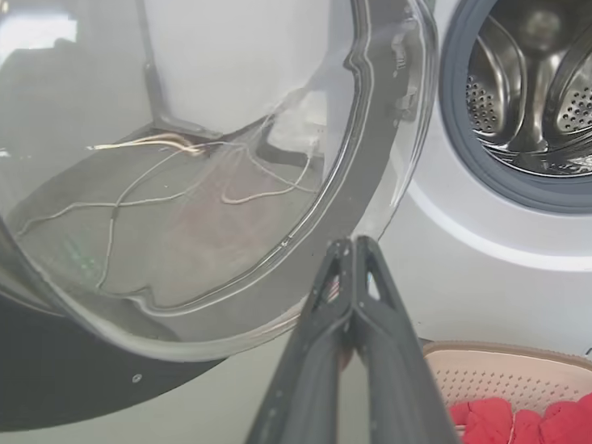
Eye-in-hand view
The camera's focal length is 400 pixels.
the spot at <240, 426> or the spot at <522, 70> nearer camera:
the spot at <240, 426>
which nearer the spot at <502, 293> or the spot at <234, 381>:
the spot at <502, 293>
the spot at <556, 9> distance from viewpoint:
25.3 inches
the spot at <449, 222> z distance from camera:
20.8 inches
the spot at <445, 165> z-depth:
19.6 inches
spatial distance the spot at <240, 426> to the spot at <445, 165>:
18.8 inches
